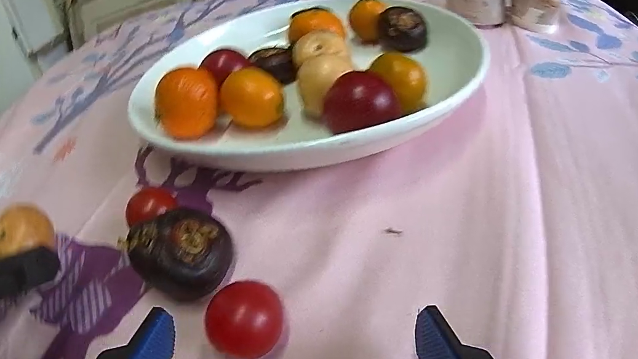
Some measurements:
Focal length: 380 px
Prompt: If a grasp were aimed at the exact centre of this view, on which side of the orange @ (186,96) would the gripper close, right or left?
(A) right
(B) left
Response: (A) right

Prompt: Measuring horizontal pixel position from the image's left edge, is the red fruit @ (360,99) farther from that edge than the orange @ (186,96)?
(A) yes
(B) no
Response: (A) yes

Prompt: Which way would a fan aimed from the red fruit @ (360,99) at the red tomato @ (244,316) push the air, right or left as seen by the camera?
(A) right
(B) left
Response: (B) left

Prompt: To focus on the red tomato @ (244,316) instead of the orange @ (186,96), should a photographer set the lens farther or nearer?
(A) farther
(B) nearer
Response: (B) nearer

